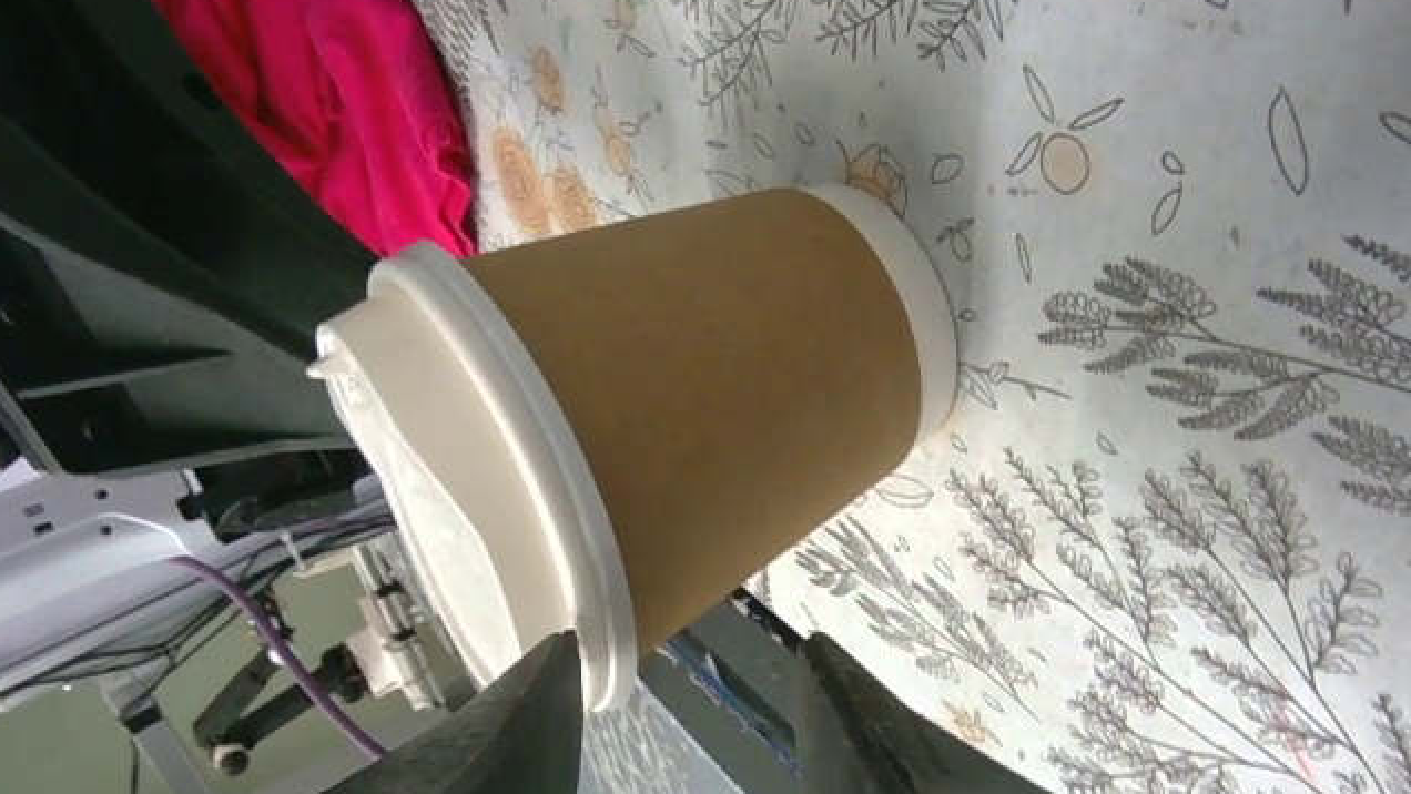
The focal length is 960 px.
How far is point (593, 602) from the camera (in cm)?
14.7
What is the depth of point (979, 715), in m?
0.243
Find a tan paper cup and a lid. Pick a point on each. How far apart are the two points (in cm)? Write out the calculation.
Tan paper cup: at (626, 393), depth ≈ 15.1 cm
Lid: at (424, 367), depth ≈ 14.6 cm
Gap in the image plane ≈ 3.1 cm
Depth gap = 15.1 − 14.6 = 0.5 cm
Total distance = √(gap in the image plane² + depth gap²) = √(3.1² + 0.5²) = 3.1 cm
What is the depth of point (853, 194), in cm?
19.2
